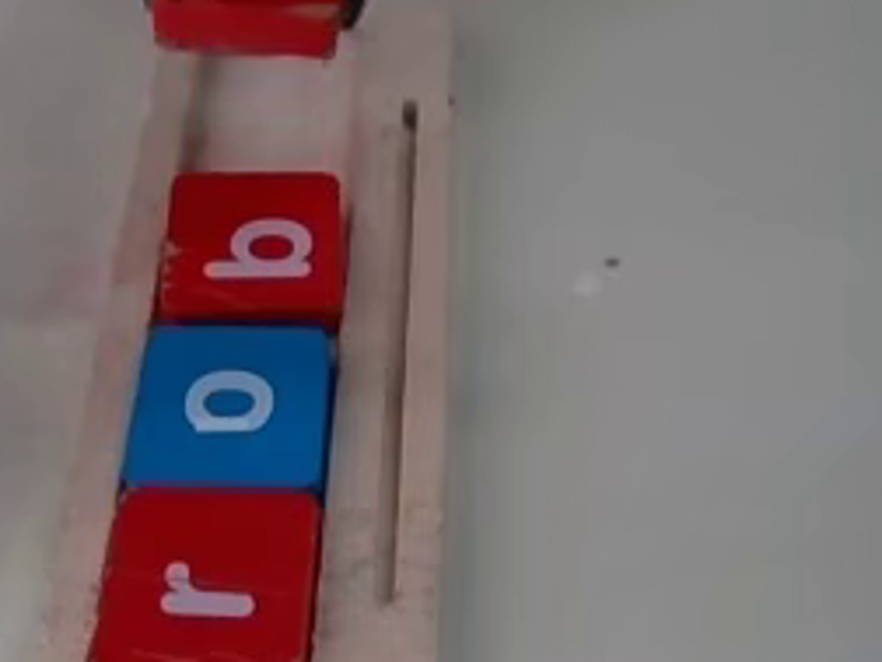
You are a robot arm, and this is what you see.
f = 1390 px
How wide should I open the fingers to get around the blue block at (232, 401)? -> 31mm
